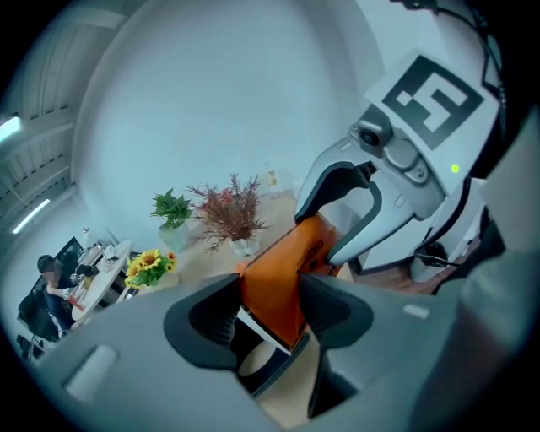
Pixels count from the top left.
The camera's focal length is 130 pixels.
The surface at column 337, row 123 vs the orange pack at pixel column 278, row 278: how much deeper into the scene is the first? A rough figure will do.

44 centimetres

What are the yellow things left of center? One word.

Sunflowers

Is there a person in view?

Yes, someone is sitting on the left side of the picture.

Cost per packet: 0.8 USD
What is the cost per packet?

0.8 USD

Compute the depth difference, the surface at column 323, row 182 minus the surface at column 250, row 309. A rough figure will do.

4 centimetres

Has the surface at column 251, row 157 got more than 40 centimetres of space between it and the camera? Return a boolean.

True

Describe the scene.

A gripper in the foreground holds an orange packet, and a second gripper with a black-and-white square marker reaches in from the right. Behind them are several potted plants on a light surface against a pale wall. A person sits at a desk in the background on the left.

